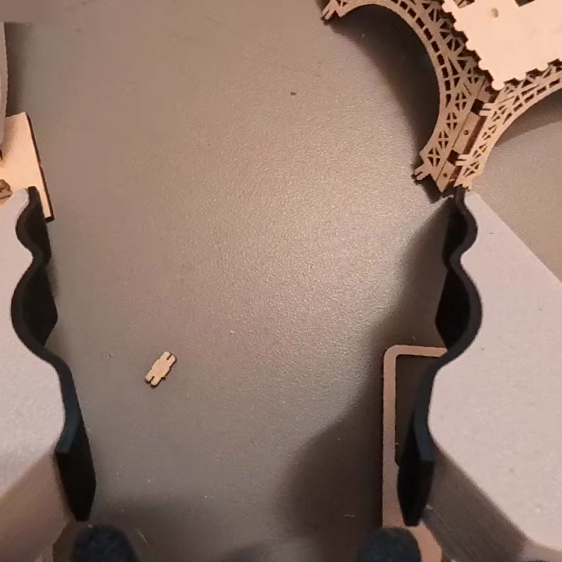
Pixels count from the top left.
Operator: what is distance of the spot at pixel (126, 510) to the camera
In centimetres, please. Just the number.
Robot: 13.6
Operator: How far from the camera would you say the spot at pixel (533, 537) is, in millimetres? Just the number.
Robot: 65
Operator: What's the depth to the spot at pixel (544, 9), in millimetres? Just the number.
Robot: 129
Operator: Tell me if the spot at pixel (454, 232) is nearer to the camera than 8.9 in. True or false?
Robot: true
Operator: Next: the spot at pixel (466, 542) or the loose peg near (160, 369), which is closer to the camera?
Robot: spot at pixel (466, 542)
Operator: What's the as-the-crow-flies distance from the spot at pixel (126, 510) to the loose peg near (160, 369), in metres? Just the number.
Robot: 0.033
